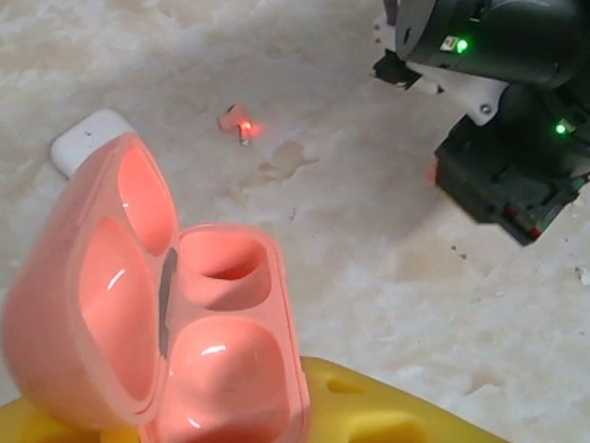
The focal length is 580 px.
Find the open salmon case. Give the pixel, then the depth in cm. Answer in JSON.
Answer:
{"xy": [216, 380], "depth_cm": 8.0}

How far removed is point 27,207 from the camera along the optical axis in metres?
0.387

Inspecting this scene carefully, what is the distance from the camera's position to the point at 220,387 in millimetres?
79

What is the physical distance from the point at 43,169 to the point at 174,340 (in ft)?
1.199

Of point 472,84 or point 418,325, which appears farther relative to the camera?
point 418,325

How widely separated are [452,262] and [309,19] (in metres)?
0.240

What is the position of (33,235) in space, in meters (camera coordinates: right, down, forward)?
(-0.178, 0.010, 0.378)

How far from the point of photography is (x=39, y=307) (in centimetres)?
5.9

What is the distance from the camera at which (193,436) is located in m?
0.073

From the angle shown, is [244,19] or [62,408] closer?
[62,408]

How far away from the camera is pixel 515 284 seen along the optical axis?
407mm

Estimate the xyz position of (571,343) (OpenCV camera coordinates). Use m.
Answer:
(0.171, 0.075, 0.393)

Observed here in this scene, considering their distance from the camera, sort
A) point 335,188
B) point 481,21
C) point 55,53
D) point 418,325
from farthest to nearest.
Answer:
point 55,53, point 335,188, point 418,325, point 481,21

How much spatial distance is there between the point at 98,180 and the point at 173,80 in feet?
1.289

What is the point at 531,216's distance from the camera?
0.300m

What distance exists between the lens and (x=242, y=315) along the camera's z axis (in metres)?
0.087

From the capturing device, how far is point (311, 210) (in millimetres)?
414

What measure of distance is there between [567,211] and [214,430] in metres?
0.418
